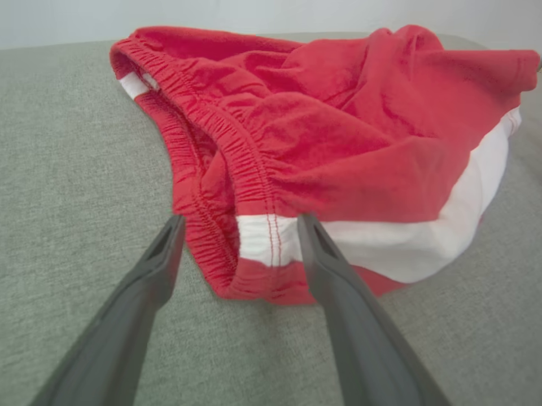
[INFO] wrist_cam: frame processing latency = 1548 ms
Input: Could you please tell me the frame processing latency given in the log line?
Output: The frame processing latency is 1548 ms.
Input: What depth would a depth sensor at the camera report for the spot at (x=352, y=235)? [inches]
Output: 4.7 in
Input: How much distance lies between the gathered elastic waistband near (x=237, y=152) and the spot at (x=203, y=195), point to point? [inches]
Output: 1.1 in
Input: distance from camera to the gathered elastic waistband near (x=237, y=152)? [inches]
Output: 5.0 in
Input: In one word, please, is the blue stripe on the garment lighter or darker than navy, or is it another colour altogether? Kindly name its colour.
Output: White
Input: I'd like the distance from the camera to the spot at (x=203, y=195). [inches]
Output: 5.3 in
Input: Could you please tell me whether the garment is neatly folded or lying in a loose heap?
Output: The garment is lying in a loose, rumpled heap.
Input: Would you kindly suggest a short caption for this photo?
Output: Rumpled red and white garment between gripper fingers
